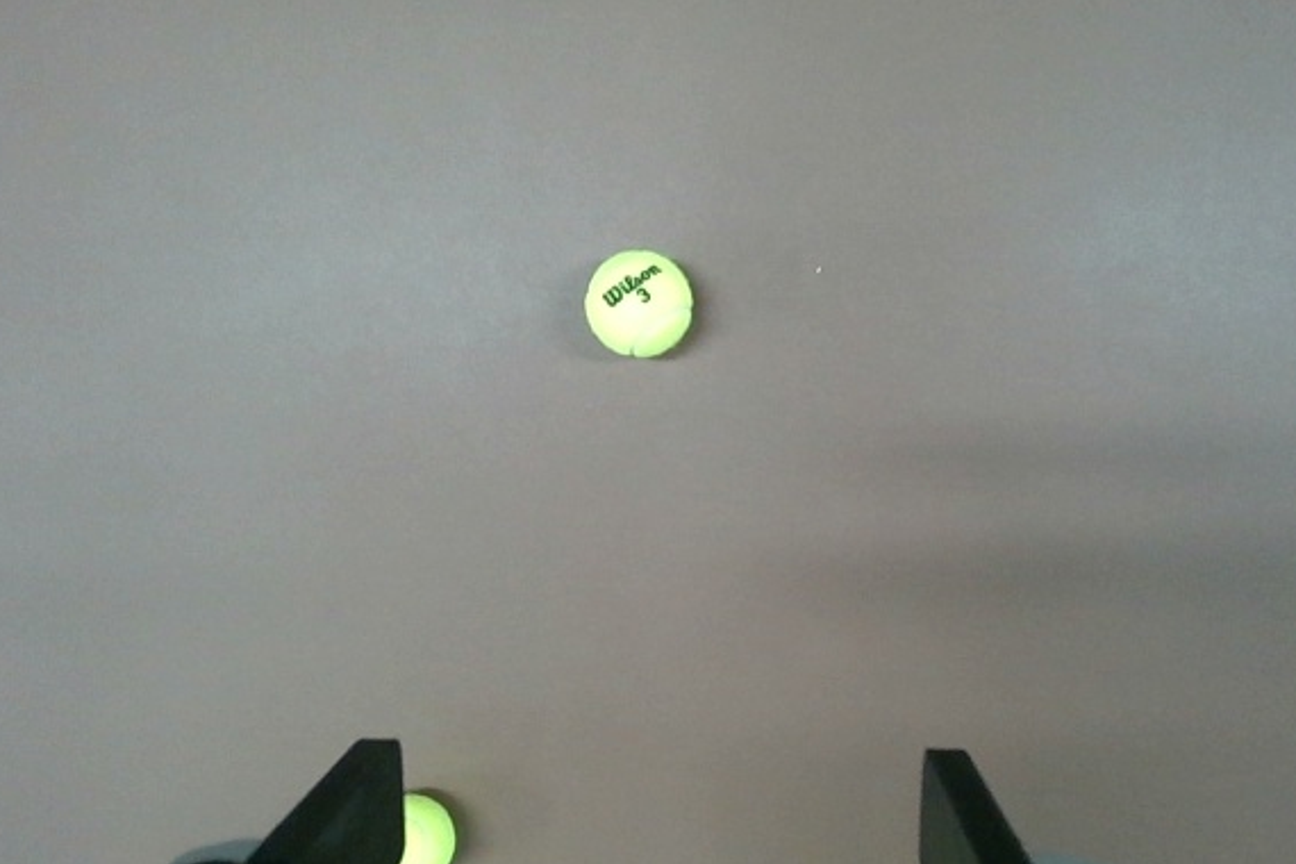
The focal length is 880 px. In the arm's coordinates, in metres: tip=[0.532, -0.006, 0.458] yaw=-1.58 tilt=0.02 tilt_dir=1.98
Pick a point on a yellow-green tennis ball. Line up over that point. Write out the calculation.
Yellow-green tennis ball: pixel (637, 296)
Where the gripper would land: (719, 488)
Error right in the picture ≈ -0.047 m
Error up in the picture ≈ 0.129 m
Picture right, in the arm's axes = (cos(yaw), sin(yaw)) = (cos(-1.58), sin(-1.58)) = (-0.009, -1.000)
Picture up, in the arm's axes = (-sin(yaw), cos(yaw)) = (1.000, -0.009)
Move = error right × picture right + error up × picture up = -0.047 × (-0.009, -1.000) + 0.129 × (1.000, -0.009) = (0.129, 0.046) m
New position = tip + move = (0.532, -0.006) + (0.129, 0.046) = (0.661, 0.040) m
Distance to move = √(0.129² + 0.046²) = 0.137 m
Lined up already (within 0.02 m)? 0.137 ≥ 0.02, so no
